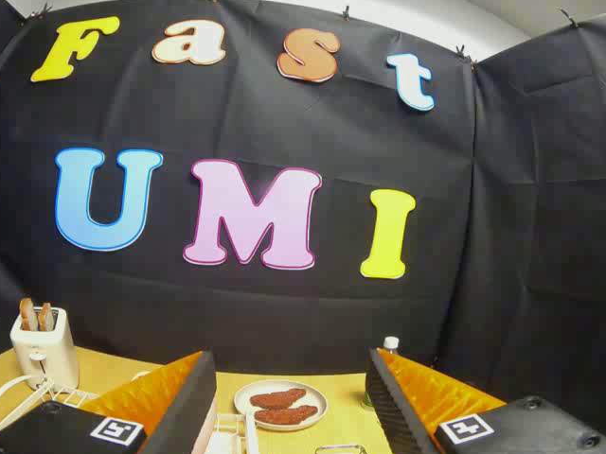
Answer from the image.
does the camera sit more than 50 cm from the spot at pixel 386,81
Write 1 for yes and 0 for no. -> 1
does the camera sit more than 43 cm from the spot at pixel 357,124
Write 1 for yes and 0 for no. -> 1
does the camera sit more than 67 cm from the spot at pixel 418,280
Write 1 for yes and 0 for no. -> 1
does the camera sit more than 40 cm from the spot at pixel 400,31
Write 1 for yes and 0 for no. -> 1
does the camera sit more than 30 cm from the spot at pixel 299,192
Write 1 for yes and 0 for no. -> 1
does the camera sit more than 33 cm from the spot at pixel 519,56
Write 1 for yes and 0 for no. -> 1
